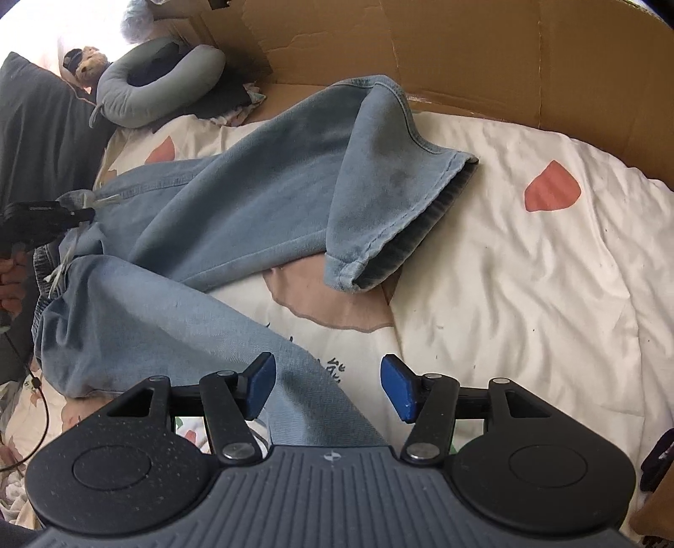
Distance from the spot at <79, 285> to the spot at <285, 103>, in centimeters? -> ~45.7 cm
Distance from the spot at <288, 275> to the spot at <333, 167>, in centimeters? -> ~13.3 cm
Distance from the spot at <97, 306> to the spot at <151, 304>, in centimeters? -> ~16.9 cm
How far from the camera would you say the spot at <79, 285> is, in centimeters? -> Approximately 34.8 cm.
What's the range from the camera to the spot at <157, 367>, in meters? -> I'd say 0.293 m.
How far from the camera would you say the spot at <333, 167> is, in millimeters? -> I'd estimate 332 mm.
